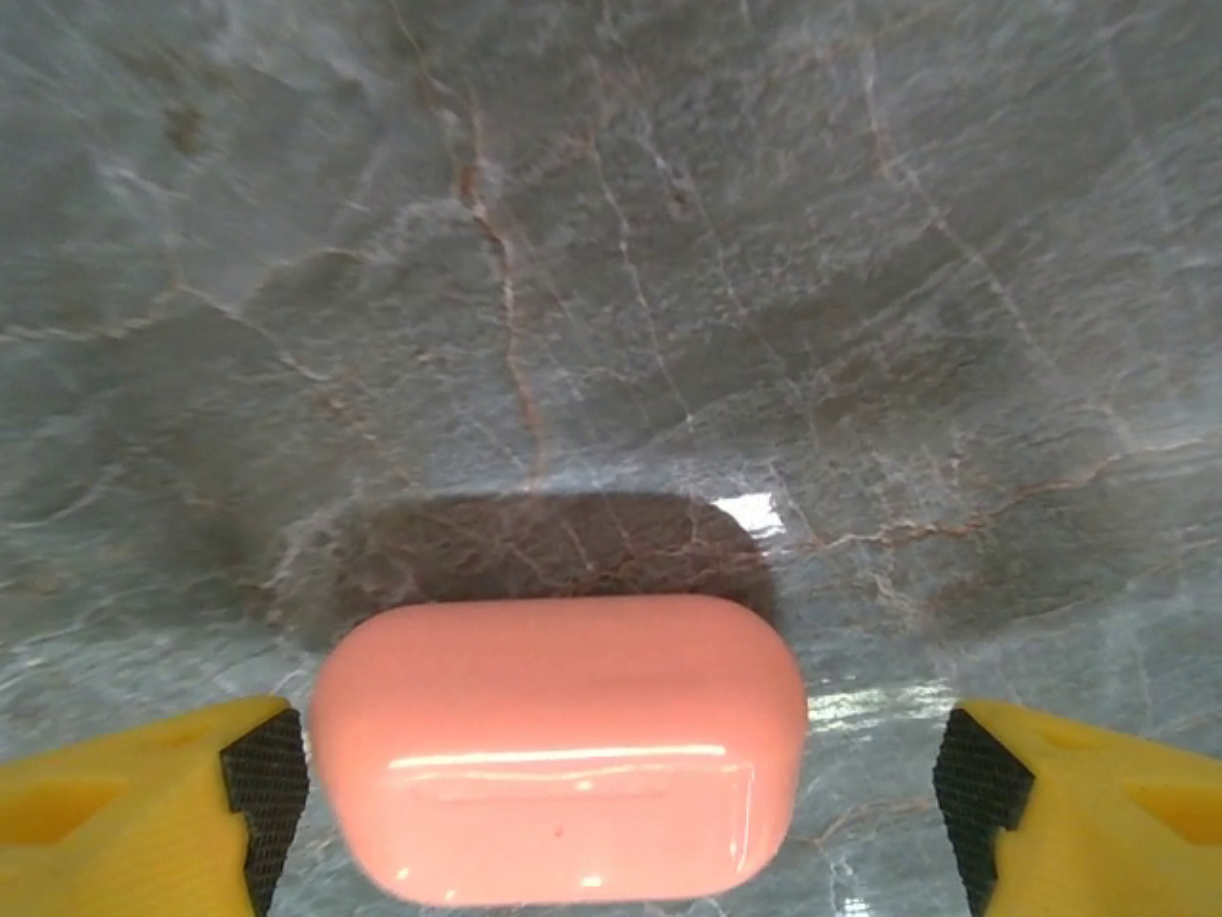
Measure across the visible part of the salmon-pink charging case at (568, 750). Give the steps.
Physical size ≈ 5.7 cm
Opposite edges: (314, 759), (802, 743)
Size in the image = sqrt((802 - 314)^2 + (759 - 743)^2) = 488 px
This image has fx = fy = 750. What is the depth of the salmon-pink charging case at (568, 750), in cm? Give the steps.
Distance from the camera = focal length * physical size / size in the image = 750 * 5.7 / 488 = 8.8 cm
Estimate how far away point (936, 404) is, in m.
0.084
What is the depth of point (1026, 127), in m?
0.070
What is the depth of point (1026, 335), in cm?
8.1
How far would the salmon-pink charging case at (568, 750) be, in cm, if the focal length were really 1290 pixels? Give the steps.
Distance from the camera = focal length * physical size / size in the image = 1290 * 5.7 / 488 = 15.1 cm
